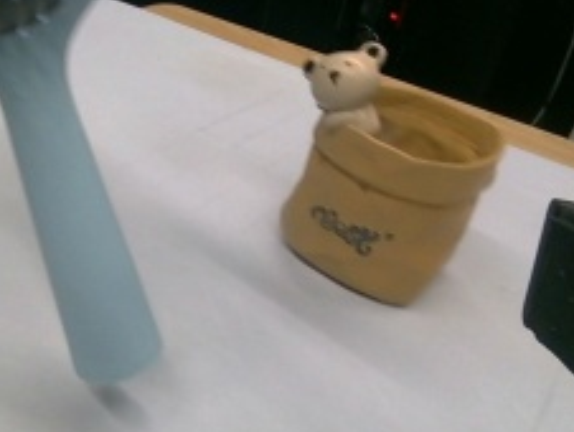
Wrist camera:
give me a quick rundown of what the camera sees A tan pot shaped like a rolled-top sack sits on a white surface, with a small pale bear figure peeking over its rim. A light blue handle-like piece comes in from the upper left, and part of a dark object shows at the right edge. The background behind the surface is dark.
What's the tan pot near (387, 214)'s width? 7.2 centimetres
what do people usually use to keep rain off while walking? An umbrella
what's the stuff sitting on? A flat white surface, with a light wood-coloured edge visible at the back.
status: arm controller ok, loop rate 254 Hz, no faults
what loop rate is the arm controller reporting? 254 Hz
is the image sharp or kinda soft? It's fairly soft and a bit grainy.
